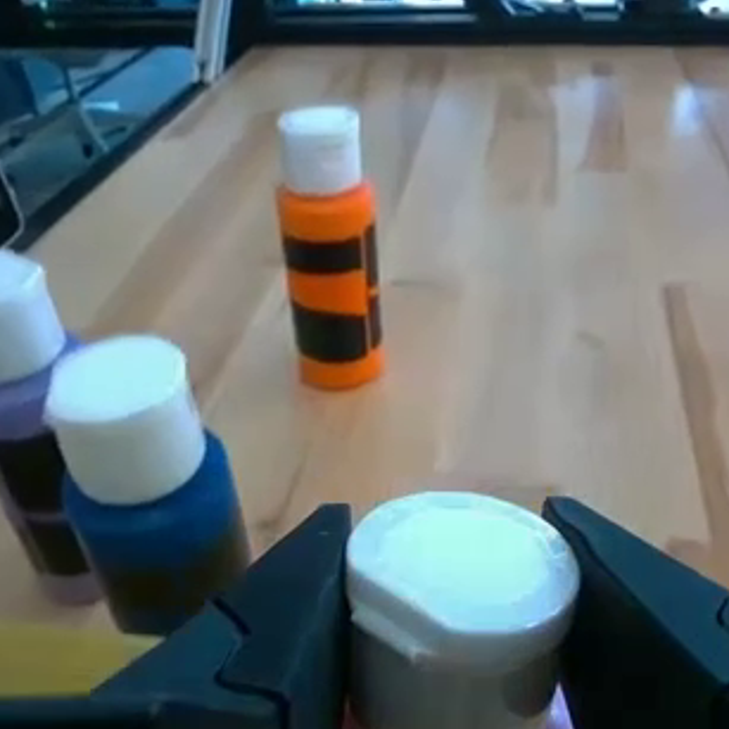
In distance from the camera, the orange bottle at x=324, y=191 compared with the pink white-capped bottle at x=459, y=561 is farther.
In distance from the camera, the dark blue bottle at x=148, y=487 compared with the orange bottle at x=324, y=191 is closer.
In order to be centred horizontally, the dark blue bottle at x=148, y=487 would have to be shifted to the right.
